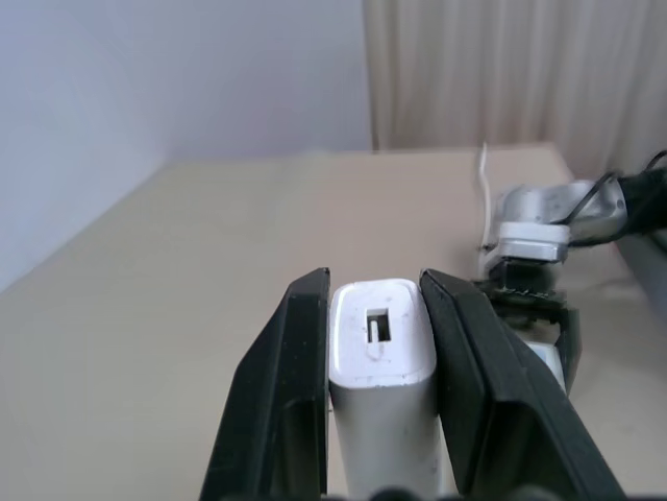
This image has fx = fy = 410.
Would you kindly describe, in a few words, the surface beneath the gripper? A plain, light beige tabletop
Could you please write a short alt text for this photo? Black gripper holding a white object
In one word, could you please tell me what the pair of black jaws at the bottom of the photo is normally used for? Gripping
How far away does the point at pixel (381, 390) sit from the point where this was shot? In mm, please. Roughly 73 mm
